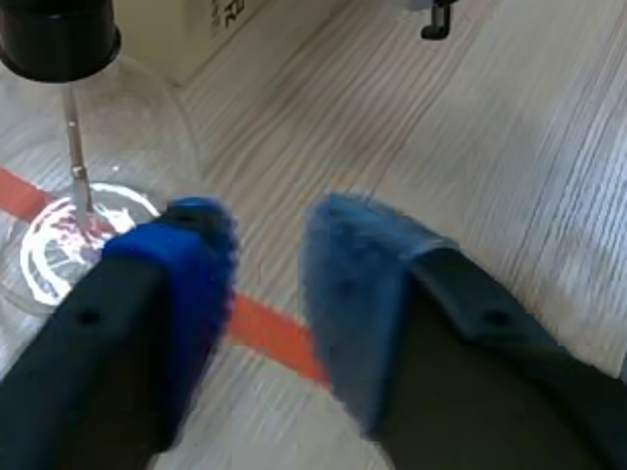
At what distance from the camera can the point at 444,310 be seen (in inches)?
3.75

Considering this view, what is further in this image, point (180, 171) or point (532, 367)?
point (180, 171)

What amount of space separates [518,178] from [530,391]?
323 mm

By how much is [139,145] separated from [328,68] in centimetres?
17.5

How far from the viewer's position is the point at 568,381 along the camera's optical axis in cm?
8.3

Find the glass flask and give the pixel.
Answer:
(70, 173)

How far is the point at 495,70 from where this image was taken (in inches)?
17.30

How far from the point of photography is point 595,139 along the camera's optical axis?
0.414 meters

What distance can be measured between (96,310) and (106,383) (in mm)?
12

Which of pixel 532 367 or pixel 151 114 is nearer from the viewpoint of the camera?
pixel 532 367

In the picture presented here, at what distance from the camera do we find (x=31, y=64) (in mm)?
245

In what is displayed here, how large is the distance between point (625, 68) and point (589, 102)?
38mm

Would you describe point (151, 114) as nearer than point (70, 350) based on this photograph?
No

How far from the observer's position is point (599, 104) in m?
0.430

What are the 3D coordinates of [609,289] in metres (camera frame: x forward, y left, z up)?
(0.360, -0.124, -0.023)

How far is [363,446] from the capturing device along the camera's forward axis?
30.6 centimetres

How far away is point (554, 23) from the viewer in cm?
46.8

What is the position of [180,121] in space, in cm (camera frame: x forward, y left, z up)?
(29.8, 5.1, 4.3)
